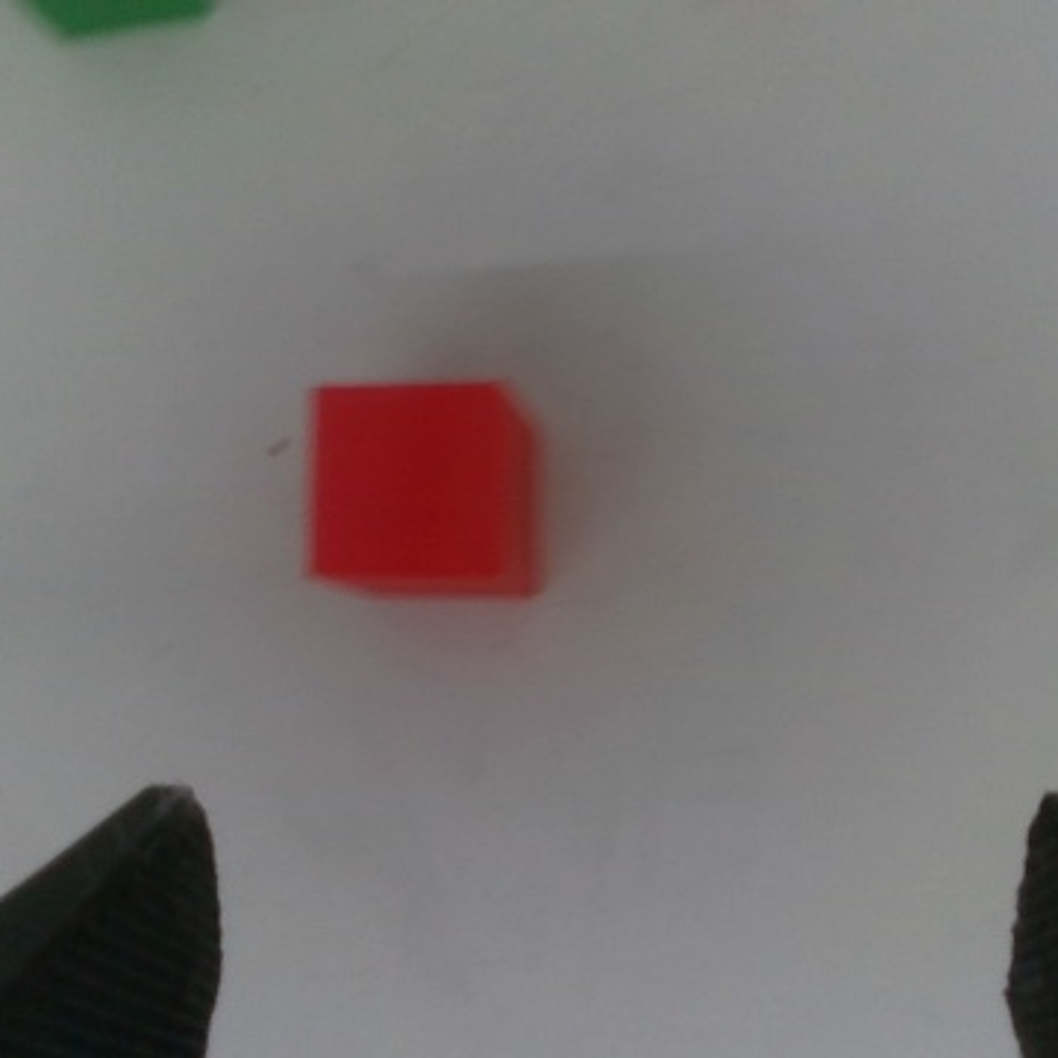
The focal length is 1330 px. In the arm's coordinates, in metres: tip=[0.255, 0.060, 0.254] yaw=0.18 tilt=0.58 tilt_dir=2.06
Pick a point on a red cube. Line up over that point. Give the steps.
Red cube: at (421, 518)
Going straight down, the gripper lands at: (747, 822)
Error right in the image ≈ -0.066 m
Error up in the image ≈ 0.067 m
Image right, in the arm's axes = (cos(yaw), sin(yaw)) = (cos(0.18), sin(0.18)) = (0.984, 0.179)
Image up, in the arm's axes = (-sin(yaw), cos(yaw)) = (-0.179, 0.984)
Move = error right * image right + error up * image up = -0.066 * (0.984, 0.179) + 0.067 * (-0.179, 0.984) = (-0.077, 0.054) m
Target = tip + move = (0.255, 0.060) + (-0.077, 0.054) = (0.178, 0.114) m
Distance to move = sqrt((-0.077)^2 + 0.054^2) = 0.094 m
Lined up to begin with (within 0.02 m)? 0.094 >= 0.02, so no
